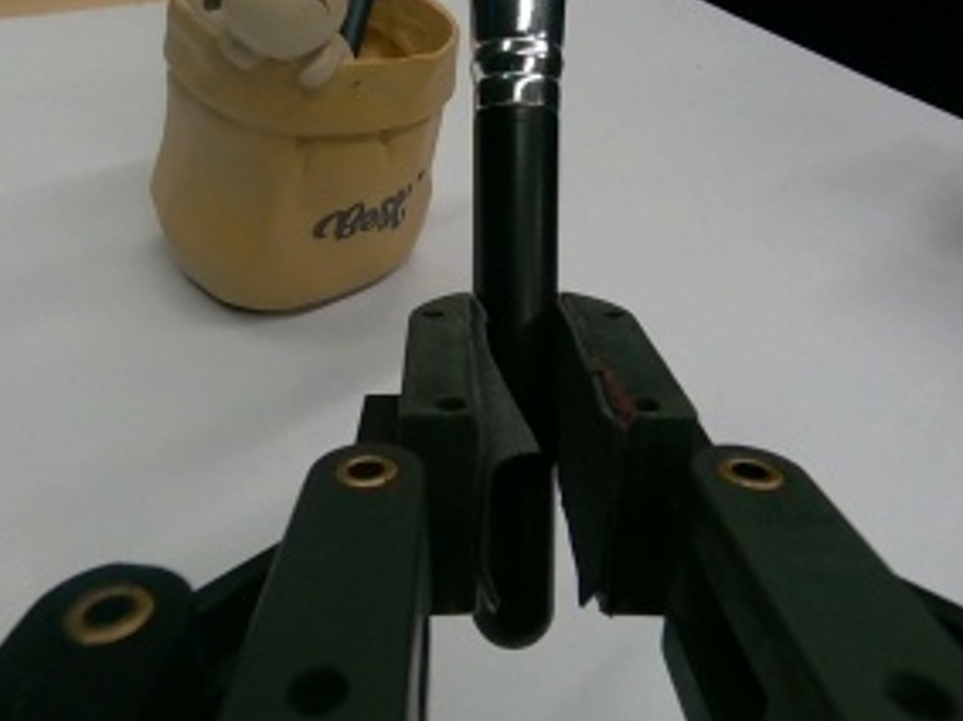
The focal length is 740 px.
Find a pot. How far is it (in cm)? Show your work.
Position in the image: (290, 171)
Edge pixels: (168, 102), (436, 129)
Apparent size = sqrt((436 - 168)^2 + (129 - 102)^2) = 269 px
Actual size ≈ 7.2 cm
Depth = focal length * actual size / apparent size = 740 * 7.2 / 269 = 19.8 cm
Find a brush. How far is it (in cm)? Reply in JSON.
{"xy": [512, 134], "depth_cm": 8.8}
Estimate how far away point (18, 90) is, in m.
0.283
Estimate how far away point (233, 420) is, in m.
0.188
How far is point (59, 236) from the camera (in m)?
0.227
